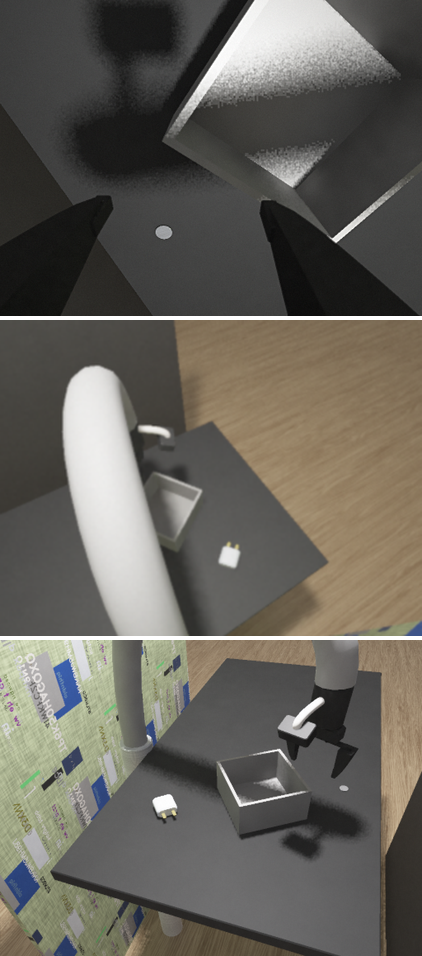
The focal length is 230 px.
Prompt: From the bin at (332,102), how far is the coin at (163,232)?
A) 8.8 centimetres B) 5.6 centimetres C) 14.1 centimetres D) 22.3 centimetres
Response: D)

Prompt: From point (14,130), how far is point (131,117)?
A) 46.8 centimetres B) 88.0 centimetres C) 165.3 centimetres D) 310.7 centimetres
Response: A)

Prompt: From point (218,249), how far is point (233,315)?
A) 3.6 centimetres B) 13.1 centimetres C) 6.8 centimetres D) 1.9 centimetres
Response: B)

